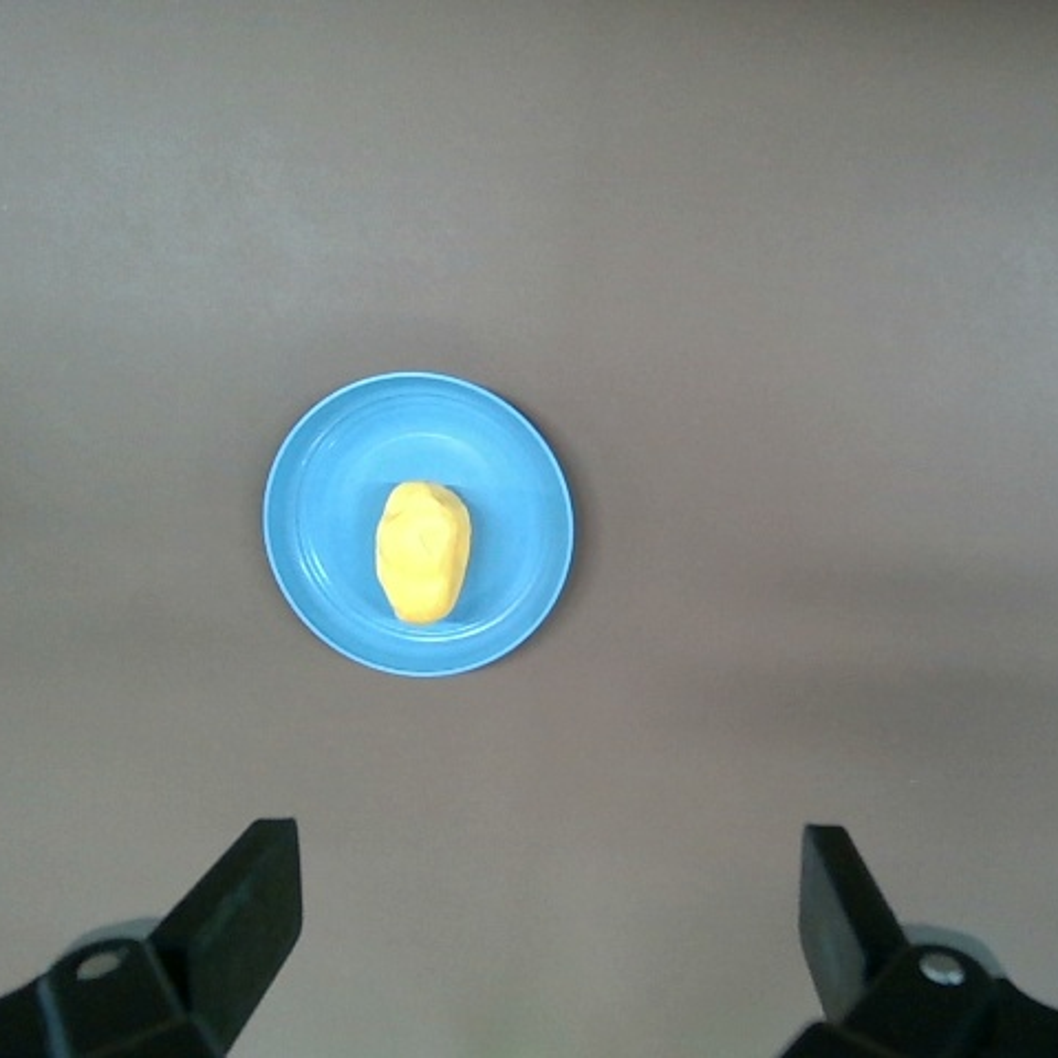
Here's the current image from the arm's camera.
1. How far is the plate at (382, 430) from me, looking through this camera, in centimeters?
55.2 cm or so.
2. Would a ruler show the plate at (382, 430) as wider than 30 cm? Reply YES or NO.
NO
